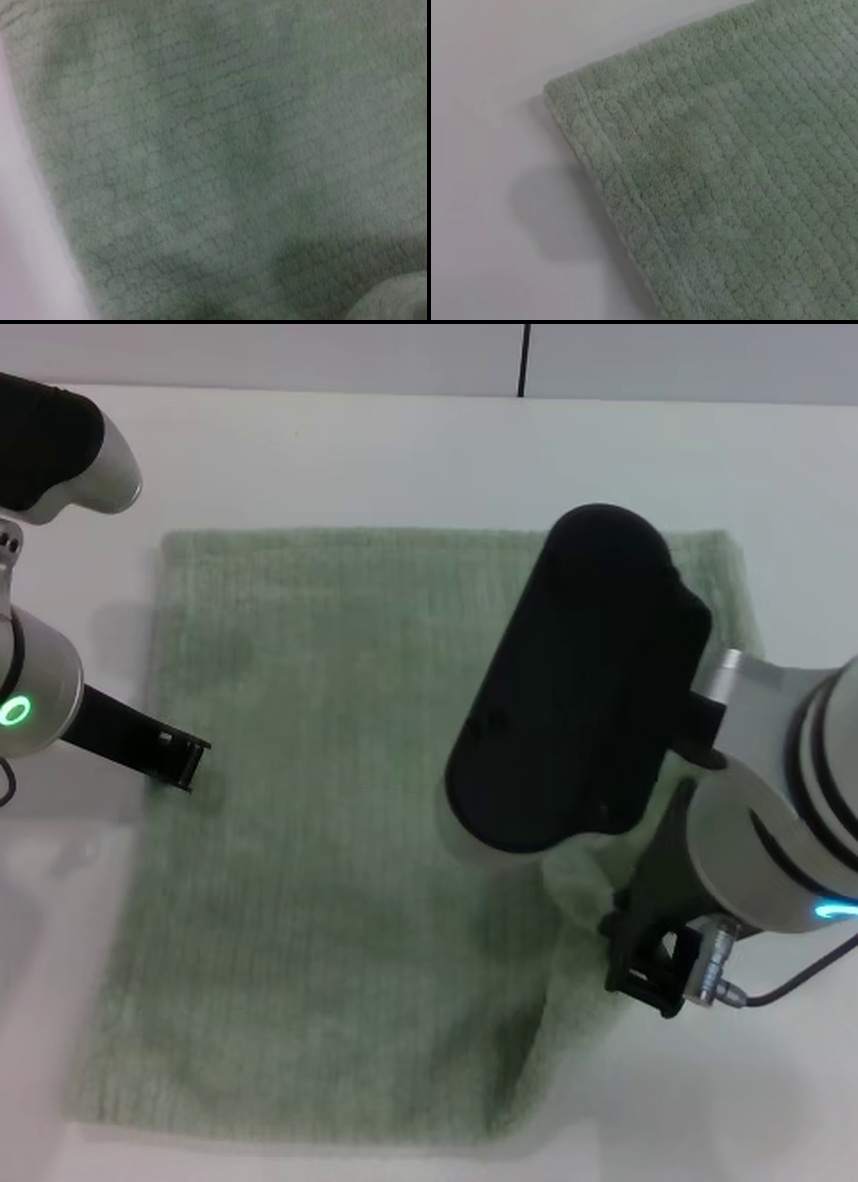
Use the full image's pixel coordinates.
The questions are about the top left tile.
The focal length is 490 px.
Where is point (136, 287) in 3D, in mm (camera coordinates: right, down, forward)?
(-38, 64, 248)

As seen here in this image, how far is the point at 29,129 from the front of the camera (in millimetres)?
257

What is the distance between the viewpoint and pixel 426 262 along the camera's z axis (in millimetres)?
277

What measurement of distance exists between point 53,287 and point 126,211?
4.9 centimetres

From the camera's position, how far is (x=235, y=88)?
0.28 meters

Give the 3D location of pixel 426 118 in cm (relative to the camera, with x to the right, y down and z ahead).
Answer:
(13.1, -2.6, 30.0)

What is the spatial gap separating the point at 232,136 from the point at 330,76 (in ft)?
0.24

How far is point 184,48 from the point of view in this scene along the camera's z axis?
282 mm

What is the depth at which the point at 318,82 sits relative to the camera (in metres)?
0.29

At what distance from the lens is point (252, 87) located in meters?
0.28

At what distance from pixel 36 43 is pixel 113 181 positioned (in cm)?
8.4

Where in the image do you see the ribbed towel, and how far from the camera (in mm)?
(209, 132), 274 mm

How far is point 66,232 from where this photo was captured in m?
0.25

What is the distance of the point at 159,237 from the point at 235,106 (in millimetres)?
85

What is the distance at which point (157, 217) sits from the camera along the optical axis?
25.8 cm
